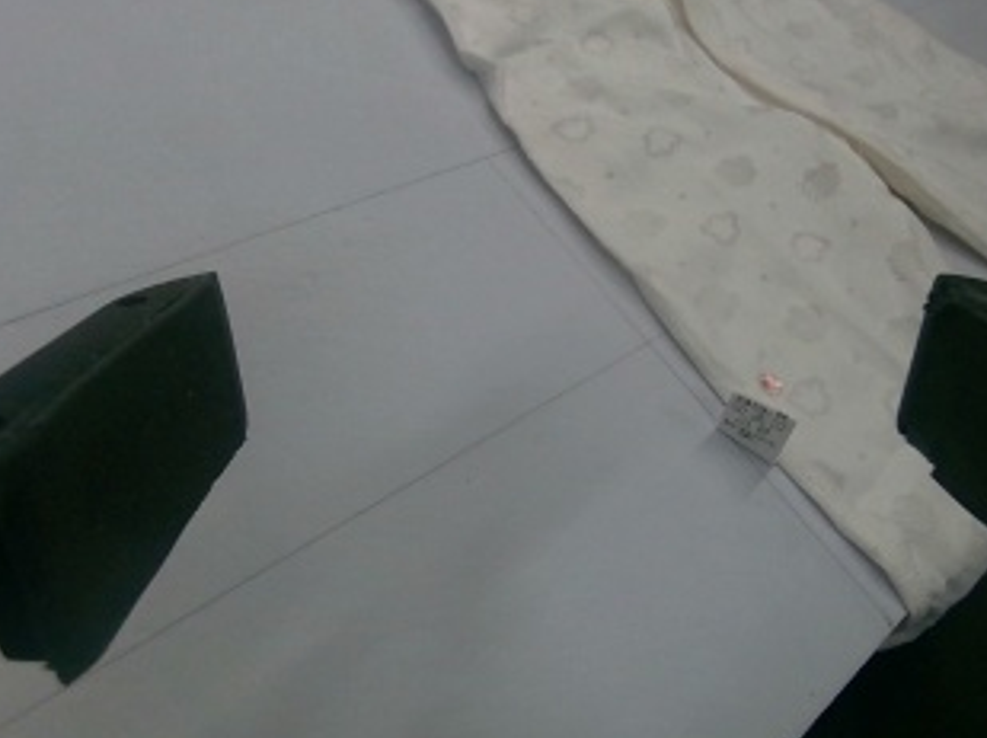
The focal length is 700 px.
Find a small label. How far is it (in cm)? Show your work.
Pixel: (758, 423)
Edges: (726, 410), (785, 442)
Apparent size = √((785 − 726)² + (442 − 410)²) = 67 px
Actual size ≈ 1.9 cm
Distance = focal length × actual size ÷ apparent size = 700 × 1.9 ÷ 67 = 19.9 cm
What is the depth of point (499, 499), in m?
0.185
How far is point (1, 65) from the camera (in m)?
0.225
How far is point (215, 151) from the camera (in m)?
0.227
